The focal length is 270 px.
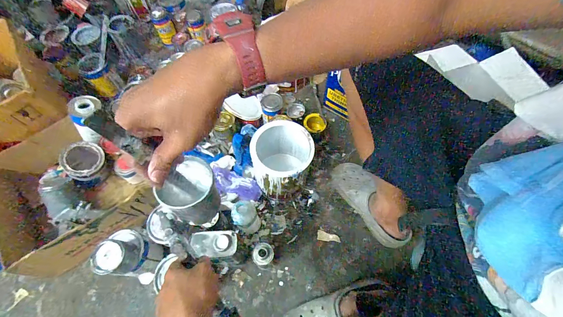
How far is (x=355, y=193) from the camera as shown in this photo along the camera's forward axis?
0.788 meters

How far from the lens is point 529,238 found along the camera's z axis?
0.266 meters

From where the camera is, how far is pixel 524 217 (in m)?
0.275

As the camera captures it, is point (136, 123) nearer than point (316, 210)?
Yes

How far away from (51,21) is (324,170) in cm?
118.3

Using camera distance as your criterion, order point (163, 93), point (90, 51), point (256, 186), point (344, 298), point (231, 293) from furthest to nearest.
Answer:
point (90, 51)
point (256, 186)
point (231, 293)
point (344, 298)
point (163, 93)

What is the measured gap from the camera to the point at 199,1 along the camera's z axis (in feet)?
4.178

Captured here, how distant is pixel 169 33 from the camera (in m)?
1.109

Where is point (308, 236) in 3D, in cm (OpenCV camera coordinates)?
(8.0, 22.9, 79.9)

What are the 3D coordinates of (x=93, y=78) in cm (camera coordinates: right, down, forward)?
(-65.6, -27.8, 94.2)

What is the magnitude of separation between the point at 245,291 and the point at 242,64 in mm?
655

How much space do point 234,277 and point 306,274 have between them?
0.649 feet

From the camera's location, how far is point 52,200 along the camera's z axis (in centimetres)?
74.1

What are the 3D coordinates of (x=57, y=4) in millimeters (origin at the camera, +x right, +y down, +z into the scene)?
(-851, -584, 1024)

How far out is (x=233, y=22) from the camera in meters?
0.240

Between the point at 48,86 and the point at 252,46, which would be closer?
the point at 252,46

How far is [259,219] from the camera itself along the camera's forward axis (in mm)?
815

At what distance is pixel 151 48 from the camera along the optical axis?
1.110 meters

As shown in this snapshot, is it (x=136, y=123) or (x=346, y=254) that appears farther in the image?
(x=346, y=254)

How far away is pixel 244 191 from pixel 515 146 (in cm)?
63.0

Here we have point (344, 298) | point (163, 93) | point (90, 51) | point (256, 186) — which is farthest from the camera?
point (90, 51)

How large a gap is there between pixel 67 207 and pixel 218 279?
457mm

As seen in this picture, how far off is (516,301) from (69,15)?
1477 millimetres
